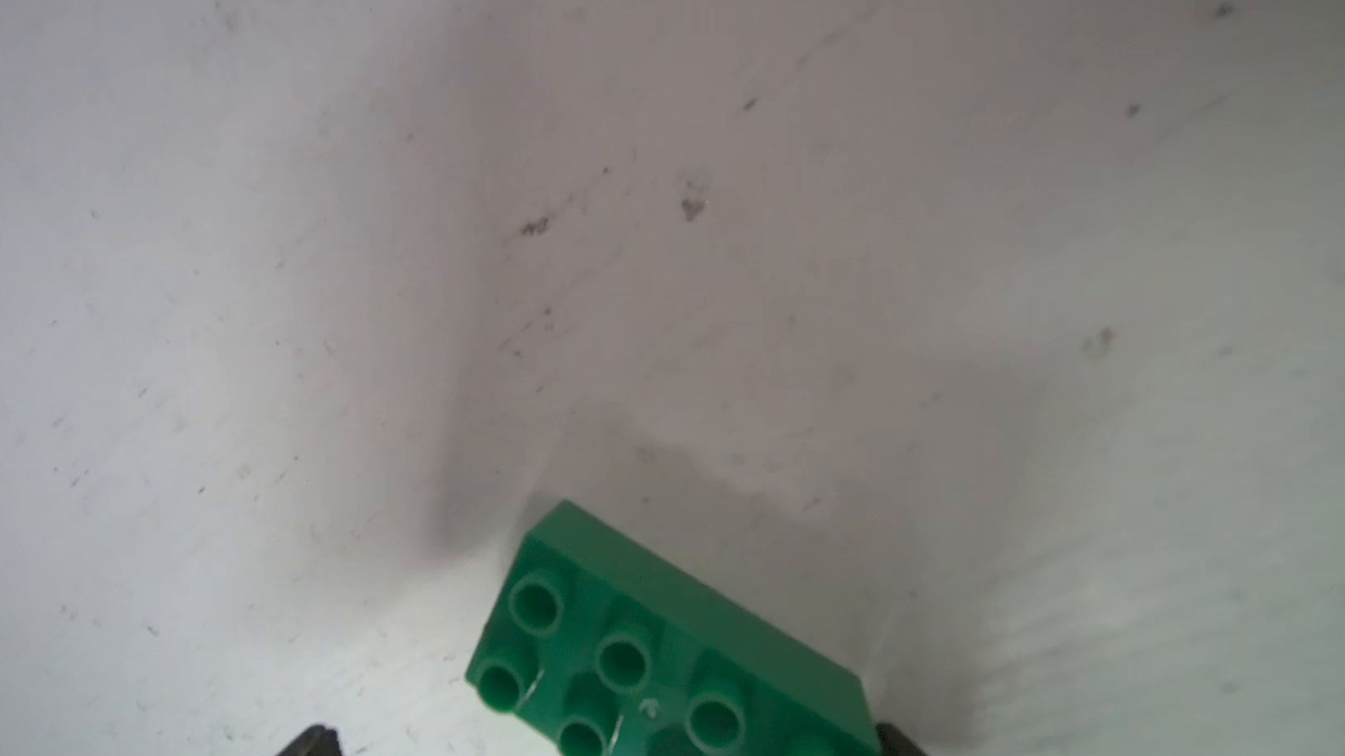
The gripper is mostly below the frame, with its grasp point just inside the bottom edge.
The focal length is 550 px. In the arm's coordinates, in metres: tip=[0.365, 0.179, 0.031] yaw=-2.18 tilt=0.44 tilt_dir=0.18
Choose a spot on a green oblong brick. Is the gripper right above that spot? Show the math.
Green oblong brick: at (668, 713)
Going straight down, the gripper lands at: (603, 754)
Offset right in the picture ≈ 0.010 m
Offset up in the picture ≈ 0.008 m
Picture right, in the arm's axes = (cos(yaw), sin(yaw)) = (cos(-2.18), sin(-2.18)) = (-0.572, -0.820)
Picture up, in the arm's axes = (-sin(yaw), cos(yaw)) = (0.820, -0.572)
Move = offset right * picture right + offset up * picture up = 0.010 * (-0.572, -0.820) + 0.008 * (0.820, -0.572) = (0.001, -0.013) m
New position = tip + move = (0.365, 0.179) + (0.001, -0.013) = (0.366, 0.166) m
Length of the move = sqrt(0.001^2 + (-0.013)^2) = 0.013 m
Lined up (within 0.02 m)? 0.013 < 0.02, so yes
